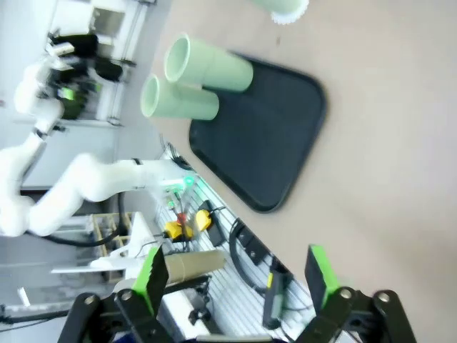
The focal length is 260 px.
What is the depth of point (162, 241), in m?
1.073
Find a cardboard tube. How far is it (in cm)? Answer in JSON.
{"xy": [188, 266], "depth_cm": 71.8}
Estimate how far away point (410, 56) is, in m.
0.263
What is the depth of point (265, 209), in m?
0.468
